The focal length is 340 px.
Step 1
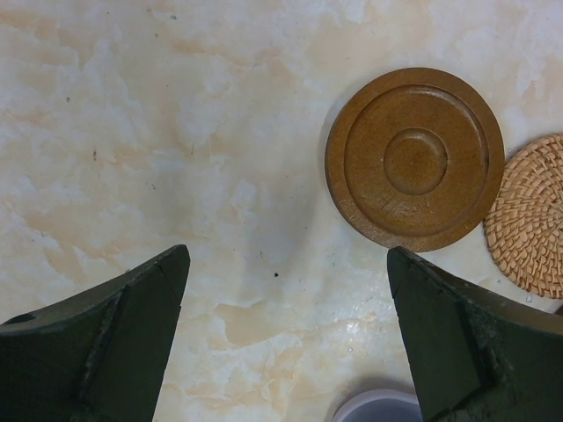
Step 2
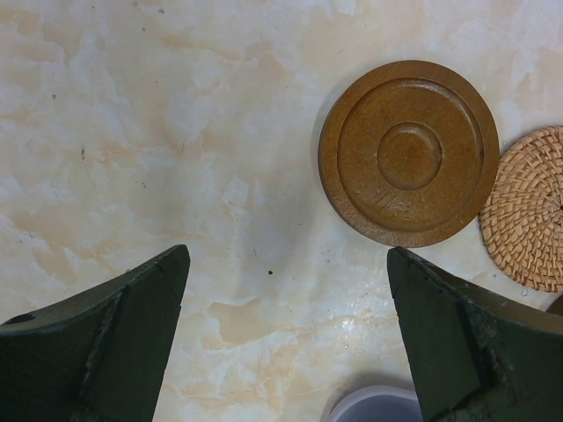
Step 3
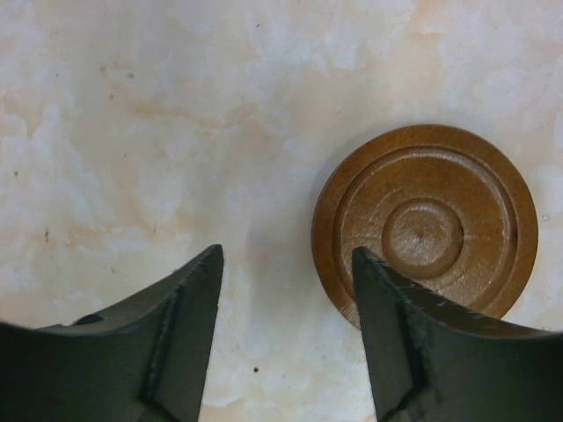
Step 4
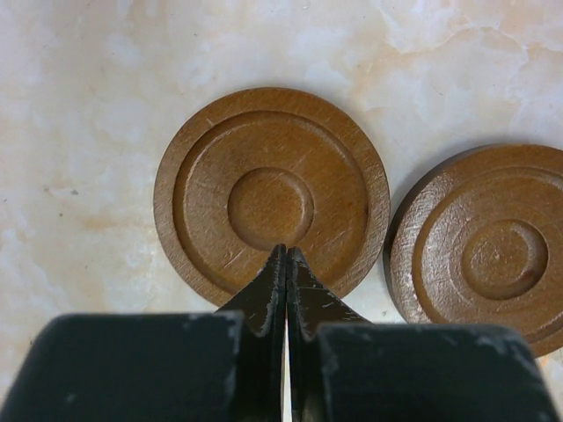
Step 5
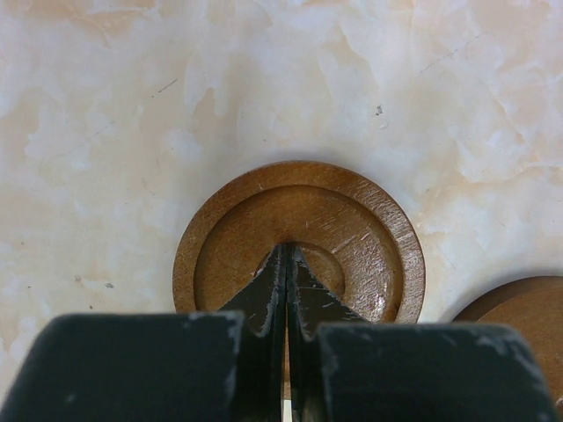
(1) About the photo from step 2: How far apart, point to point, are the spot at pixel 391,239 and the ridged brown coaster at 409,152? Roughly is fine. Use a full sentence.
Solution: In the real scene, the spot at pixel 391,239 and the ridged brown coaster at 409,152 are separated by 5 cm, point to point.
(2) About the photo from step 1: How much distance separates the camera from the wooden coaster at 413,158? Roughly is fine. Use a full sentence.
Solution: The wooden coaster at 413,158 lies at roughly 21 cm from the camera.
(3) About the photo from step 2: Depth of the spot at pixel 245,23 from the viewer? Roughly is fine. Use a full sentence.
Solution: The camera is separated from the spot at pixel 245,23 by 20 cm.
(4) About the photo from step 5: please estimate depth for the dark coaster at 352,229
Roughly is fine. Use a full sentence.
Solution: The photo places the dark coaster at 352,229 at a depth of 15 cm.
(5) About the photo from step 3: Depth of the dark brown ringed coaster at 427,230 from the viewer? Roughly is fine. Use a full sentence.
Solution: Looking through the camera, the dark brown ringed coaster at 427,230 is about 17 cm away.
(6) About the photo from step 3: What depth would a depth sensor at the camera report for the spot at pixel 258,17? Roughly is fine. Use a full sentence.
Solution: Seen from the camera, the spot at pixel 258,17 lies at a depth of 17 cm.
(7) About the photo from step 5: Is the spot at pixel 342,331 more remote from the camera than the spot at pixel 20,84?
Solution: No
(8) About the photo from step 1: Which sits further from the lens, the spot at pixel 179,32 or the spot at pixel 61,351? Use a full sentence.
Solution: Comparing the spot at pixel 61,351 with the spot at pixel 179,32, the object at greater depth is the spot at pixel 179,32.
